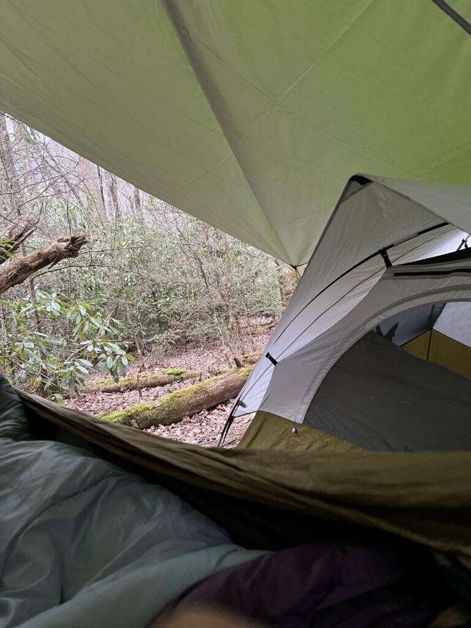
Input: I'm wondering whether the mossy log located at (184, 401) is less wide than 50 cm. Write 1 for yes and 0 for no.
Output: 1
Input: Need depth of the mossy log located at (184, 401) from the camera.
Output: Approx. 3946 mm
